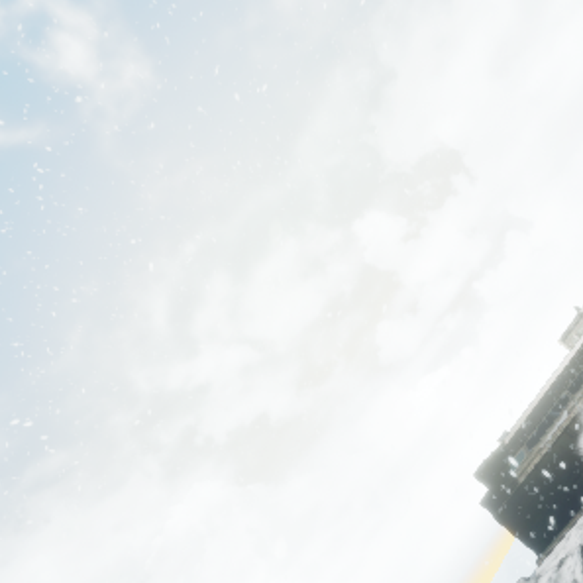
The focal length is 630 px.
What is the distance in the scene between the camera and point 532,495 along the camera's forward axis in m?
28.7

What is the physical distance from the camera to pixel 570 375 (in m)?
29.3

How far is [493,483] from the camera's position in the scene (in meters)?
31.0

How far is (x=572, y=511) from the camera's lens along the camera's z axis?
27746 millimetres

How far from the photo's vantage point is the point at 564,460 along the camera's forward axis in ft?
90.9

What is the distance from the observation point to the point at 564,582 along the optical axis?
2252 cm
